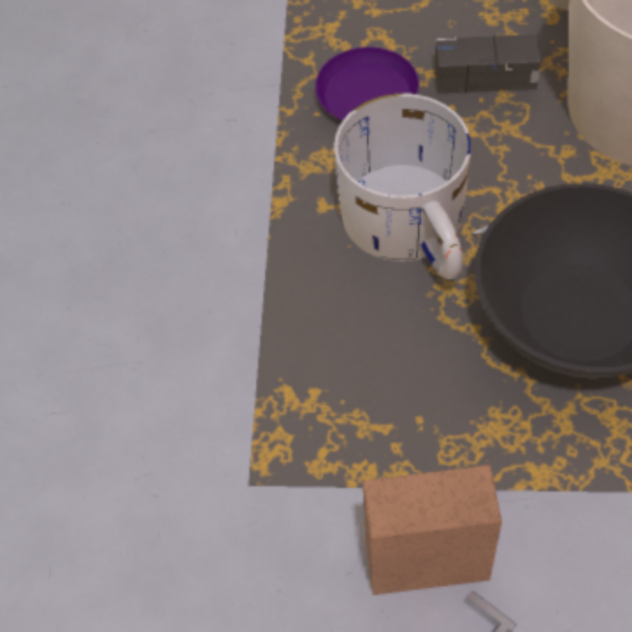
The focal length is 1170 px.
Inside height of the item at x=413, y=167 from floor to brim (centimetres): 6
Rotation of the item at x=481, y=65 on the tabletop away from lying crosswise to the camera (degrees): 0
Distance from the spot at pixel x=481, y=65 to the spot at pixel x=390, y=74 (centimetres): 6
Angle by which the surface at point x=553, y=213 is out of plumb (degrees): 26
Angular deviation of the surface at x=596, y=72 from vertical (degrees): 7
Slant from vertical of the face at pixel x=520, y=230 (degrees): 28
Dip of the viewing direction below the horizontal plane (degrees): 57
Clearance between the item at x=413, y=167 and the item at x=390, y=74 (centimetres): 3
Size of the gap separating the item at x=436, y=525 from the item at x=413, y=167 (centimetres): 14
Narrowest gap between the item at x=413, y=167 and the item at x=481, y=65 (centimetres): 6
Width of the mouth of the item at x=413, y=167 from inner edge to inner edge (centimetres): 7
